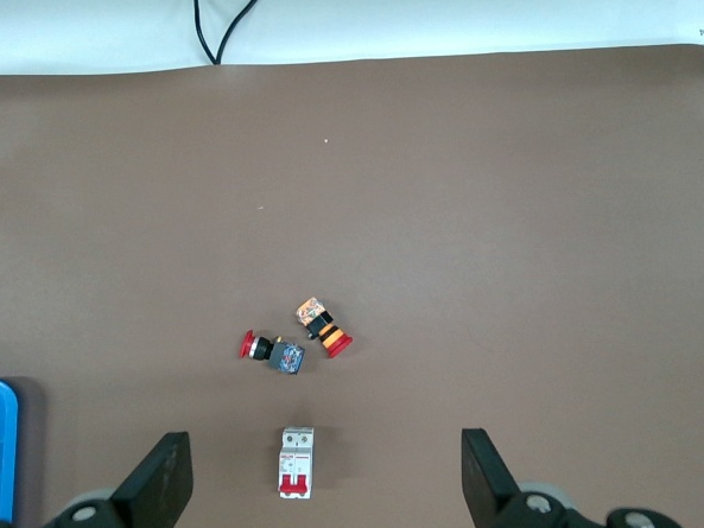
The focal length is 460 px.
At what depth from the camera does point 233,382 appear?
59.6cm

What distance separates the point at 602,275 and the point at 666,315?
4.04 inches

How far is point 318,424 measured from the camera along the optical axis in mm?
593

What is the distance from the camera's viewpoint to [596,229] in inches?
24.77

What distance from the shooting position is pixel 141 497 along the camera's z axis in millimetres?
115

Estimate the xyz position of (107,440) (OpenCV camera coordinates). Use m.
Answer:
(-0.314, 0.227, 0.585)

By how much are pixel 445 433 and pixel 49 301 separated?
21.61 inches

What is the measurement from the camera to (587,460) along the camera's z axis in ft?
1.951

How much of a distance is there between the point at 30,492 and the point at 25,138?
0.466 meters

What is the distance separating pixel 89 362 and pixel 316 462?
322 mm

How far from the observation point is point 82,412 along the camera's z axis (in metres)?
0.588

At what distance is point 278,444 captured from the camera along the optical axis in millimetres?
589

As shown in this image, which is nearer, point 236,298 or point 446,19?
point 236,298

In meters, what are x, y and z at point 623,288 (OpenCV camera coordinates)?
(0.372, 0.034, 0.621)

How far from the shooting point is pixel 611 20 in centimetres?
66.0

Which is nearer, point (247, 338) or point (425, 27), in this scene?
point (247, 338)

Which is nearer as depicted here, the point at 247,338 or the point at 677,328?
the point at 247,338

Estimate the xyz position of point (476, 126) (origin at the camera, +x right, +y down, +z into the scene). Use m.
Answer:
(0.174, -0.192, 0.642)

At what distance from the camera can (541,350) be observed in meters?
0.609

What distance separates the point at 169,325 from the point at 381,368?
0.285 metres

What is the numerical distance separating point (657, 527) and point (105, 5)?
79.9cm
